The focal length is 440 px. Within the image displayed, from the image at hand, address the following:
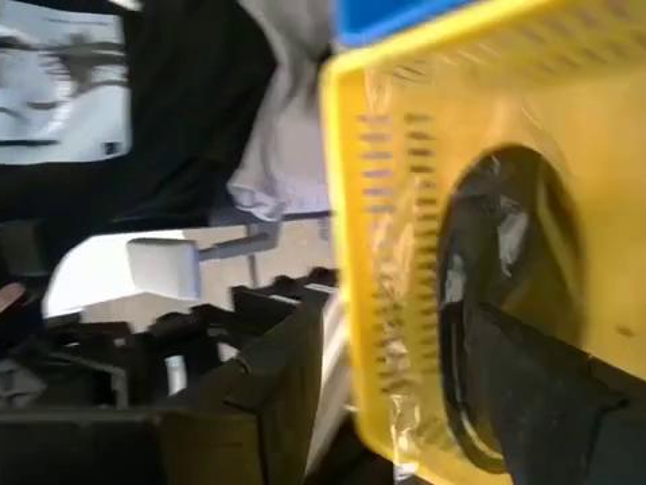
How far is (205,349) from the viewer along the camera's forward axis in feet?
1.253

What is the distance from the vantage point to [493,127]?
0.550 ft

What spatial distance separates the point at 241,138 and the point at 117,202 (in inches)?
7.75

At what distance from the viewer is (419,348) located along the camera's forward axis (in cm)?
18.6

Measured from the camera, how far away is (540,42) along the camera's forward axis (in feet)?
0.385

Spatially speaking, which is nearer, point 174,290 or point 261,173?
point 261,173

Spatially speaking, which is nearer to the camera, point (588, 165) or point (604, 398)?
point (604, 398)

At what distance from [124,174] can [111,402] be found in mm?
363

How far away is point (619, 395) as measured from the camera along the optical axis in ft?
0.190

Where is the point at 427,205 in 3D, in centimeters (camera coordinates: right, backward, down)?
(4.4, -18.2, -1.6)

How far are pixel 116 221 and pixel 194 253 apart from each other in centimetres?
15.1

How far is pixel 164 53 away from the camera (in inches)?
22.48

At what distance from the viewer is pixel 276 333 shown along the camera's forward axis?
0.086m

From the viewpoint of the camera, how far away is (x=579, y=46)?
0.387ft

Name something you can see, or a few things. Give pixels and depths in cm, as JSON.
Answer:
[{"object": "round packet", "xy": [491, 291], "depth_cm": 13.6}]

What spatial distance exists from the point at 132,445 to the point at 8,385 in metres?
0.343

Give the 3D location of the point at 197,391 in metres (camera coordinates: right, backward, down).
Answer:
(-0.018, -0.064, 0.021)

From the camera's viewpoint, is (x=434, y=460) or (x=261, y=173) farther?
(x=261, y=173)
